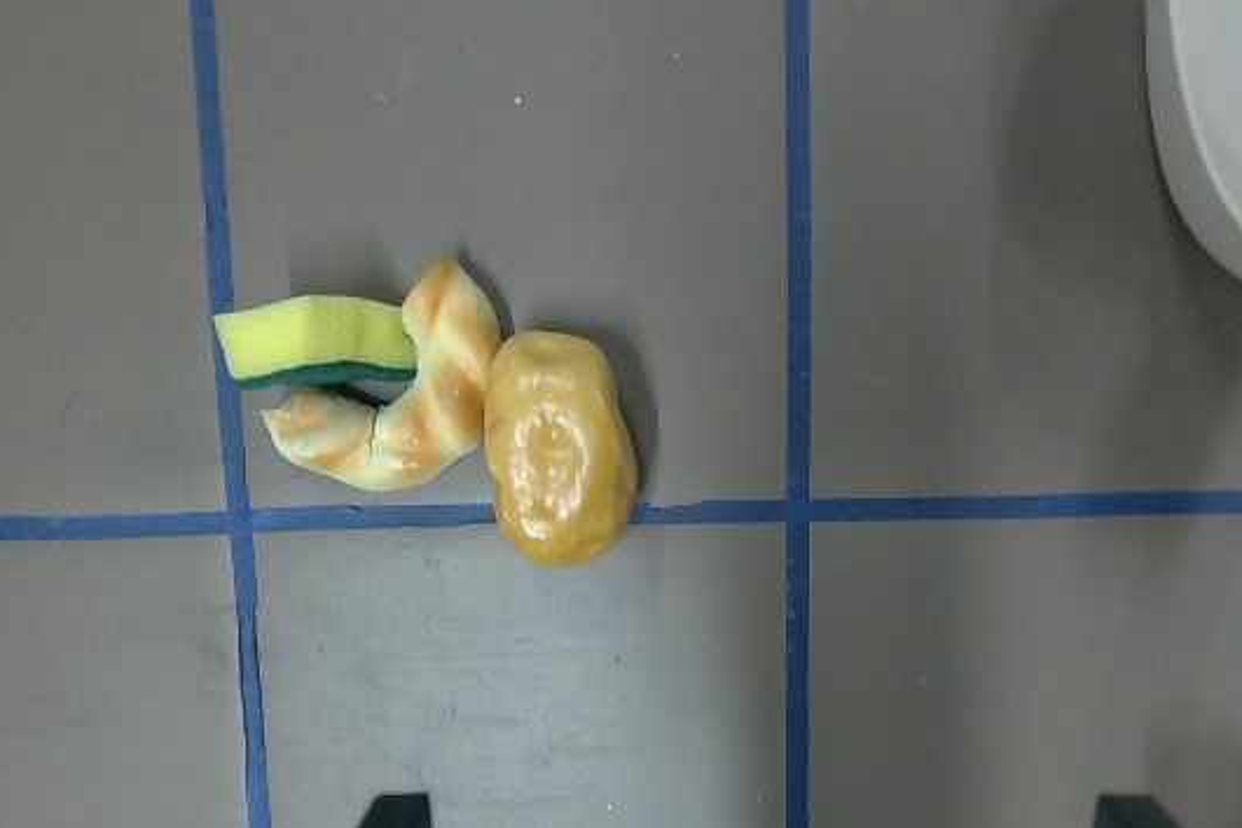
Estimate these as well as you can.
Question: Before the grasp: does the wedge @ x=312, y=342 fit within a 0.017m grip aperture?
Answer: no

Question: Distance of the pastry @ x=450, y=387 from the lens (metres)? Roughly is fine.
Answer: 0.43m

Question: The length of the wedge @ x=312, y=342 is what (metres)? Roughly is fine.
Answer: 0.07m

Question: I'd like the distance from the camera to the wedge @ x=312, y=342. (in metres) Roughly is fine.
Answer: 0.40m

